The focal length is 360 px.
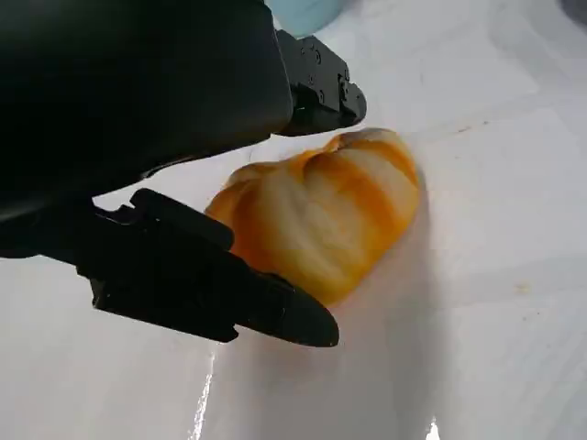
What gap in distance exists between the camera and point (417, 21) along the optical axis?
280mm

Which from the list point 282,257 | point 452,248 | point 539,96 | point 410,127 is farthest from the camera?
point 410,127

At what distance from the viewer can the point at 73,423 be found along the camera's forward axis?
0.200 m

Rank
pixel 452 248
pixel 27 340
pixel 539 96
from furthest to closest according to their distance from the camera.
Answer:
pixel 27 340
pixel 539 96
pixel 452 248

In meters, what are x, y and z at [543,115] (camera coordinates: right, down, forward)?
(0.118, -0.051, 0.172)

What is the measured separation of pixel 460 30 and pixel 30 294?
0.408m

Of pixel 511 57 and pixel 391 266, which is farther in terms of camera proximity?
pixel 511 57

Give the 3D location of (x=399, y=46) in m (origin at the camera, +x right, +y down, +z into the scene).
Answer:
(0.076, -0.133, 0.271)

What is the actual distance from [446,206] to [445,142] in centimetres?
4.4

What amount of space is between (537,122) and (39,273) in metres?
0.404

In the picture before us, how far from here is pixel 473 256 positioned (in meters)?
0.147

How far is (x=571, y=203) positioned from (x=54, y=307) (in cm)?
34.3

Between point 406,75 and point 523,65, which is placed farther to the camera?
point 406,75

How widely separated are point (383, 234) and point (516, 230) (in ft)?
0.174

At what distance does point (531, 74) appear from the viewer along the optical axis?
0.624 ft

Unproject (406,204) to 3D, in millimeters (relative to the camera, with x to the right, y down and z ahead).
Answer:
(47, -7, 157)

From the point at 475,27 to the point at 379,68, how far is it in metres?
0.067

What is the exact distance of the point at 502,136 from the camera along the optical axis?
177mm

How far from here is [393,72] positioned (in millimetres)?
253

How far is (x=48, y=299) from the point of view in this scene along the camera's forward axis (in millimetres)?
298

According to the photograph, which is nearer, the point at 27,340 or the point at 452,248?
the point at 452,248

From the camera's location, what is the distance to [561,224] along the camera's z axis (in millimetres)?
138

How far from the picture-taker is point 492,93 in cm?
19.5
